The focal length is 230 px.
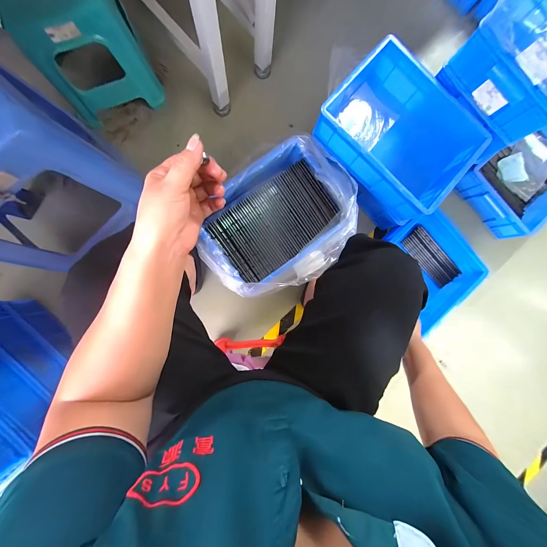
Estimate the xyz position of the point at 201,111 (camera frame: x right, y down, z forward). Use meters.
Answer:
(-0.239, -0.540, 0.766)

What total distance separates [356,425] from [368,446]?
2.4 centimetres

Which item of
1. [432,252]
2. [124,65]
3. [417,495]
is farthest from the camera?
[432,252]

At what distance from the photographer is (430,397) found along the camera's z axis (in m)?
0.41

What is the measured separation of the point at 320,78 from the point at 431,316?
0.88 meters

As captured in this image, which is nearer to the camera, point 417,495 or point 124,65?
point 417,495

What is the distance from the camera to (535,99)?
1.867ft

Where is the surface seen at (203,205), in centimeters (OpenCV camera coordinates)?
(-9.3, -9.1, 30.7)

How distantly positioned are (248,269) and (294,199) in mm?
260

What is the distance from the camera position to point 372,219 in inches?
31.71

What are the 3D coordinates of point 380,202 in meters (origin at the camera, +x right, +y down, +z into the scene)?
(0.336, -0.224, 0.718)

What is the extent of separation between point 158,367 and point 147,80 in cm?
85.0

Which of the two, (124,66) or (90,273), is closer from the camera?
(90,273)

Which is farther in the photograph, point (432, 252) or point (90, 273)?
point (432, 252)

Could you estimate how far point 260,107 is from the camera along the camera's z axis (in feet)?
2.65

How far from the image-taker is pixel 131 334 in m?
0.25

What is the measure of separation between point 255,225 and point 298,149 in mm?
272

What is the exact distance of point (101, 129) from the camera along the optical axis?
735 millimetres

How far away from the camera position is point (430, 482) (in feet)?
0.57

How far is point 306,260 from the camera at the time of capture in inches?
27.03

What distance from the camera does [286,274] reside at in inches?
26.71

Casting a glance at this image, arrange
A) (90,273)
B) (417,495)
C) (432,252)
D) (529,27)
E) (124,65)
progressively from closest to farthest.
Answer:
(417,495) < (90,273) < (529,27) < (124,65) < (432,252)

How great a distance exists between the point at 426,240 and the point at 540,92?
0.44m
